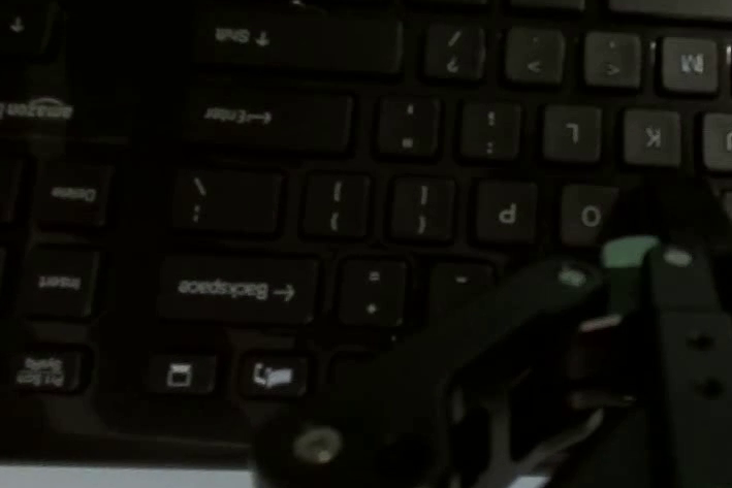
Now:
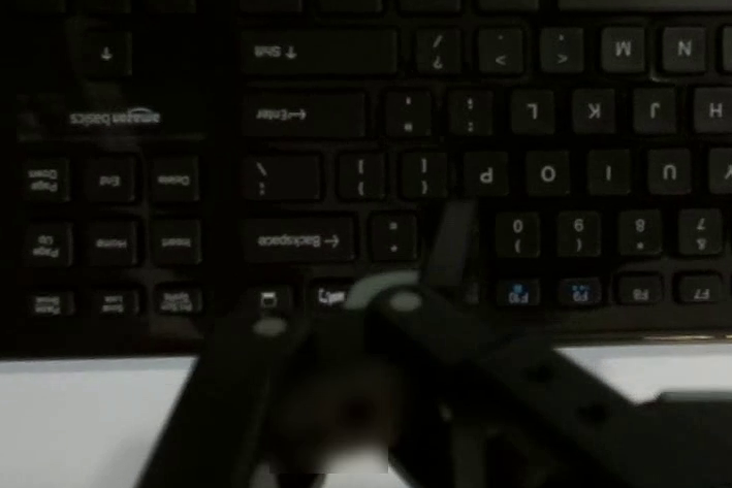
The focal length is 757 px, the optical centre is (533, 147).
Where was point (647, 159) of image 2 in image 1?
[723, 204]
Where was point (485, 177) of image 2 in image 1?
[506, 216]
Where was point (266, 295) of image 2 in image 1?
[177, 368]
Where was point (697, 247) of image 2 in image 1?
out of view
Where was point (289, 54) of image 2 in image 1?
[260, 40]
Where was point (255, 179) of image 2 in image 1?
[189, 199]
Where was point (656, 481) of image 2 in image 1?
on the gripper
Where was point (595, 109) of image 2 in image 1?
[654, 136]
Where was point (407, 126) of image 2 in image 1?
[405, 142]
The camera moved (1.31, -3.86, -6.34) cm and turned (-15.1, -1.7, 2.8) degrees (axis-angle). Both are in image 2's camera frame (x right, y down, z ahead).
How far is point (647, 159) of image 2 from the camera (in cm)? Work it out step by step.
Same point in image 1: (723, 204)
Lens distortion: small
With the camera's turn undone = (723, 204) rotated by (15.1, 1.7, -2.8) degrees = (748, -8)
Parallax in y = -8 − 159 = -167 px
Pixels from centre = -8 − 147 = -155 px
Depth = (focal length × move down − pixels from centre × move ahead) ÷ parallax = (757 × (-3.86) − (-155) × (-6.34)) ÷ (-167) = (-2922.02 − 982.7) ÷ (-167) = -3904.72 ÷ (-167) = 23.4 cm
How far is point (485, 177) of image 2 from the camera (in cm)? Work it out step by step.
Same point in image 1: (506, 216)
Lens distortion: small
With the camera's turn undone = (506, 216) rotated by (15.1, 1.7, -2.8) degrees = (527, 16)
Parallax in y = 16 − 177 = -161 px
Pixels from centre = 16 − 147 = -131 px
Depth = (focal length × move down − pixels from centre × move ahead) ÷ parallax = (757 × (-3.86) − (-131) × (-6.34)) ÷ (-161) = (-2922.02 − 830.54) ÷ (-161) = -3752.56 ÷ (-161) = 23.3 cm
